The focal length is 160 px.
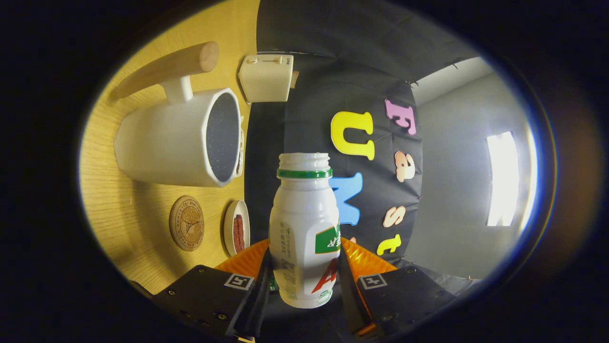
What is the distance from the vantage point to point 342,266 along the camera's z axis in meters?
0.094

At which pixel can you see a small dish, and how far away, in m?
[236,227], 0.391 m

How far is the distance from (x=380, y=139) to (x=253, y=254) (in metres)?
0.888

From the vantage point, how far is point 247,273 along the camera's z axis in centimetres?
7.4

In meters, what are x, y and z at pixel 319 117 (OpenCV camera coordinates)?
(0.058, -0.338, 0.718)

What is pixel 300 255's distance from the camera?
8.9 centimetres

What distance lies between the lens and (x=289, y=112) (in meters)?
0.690

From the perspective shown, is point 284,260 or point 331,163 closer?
point 284,260

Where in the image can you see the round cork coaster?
[187,223]

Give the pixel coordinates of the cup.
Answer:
[176, 138]

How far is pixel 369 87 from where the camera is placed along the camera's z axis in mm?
748

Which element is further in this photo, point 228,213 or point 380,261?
point 228,213

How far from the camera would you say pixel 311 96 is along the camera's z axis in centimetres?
69.1

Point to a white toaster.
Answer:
(266, 77)

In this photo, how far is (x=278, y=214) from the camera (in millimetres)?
97

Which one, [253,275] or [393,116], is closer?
[253,275]

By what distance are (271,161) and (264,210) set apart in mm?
273

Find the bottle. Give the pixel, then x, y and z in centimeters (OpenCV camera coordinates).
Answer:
(304, 228), at (-0.2, 3.5, 9.0)

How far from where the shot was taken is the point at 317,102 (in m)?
0.700

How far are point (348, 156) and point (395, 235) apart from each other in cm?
69.6

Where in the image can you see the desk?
[119,209]

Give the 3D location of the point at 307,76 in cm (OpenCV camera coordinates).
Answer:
(-0.3, -61.4, 66.6)

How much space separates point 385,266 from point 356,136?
2.565ft
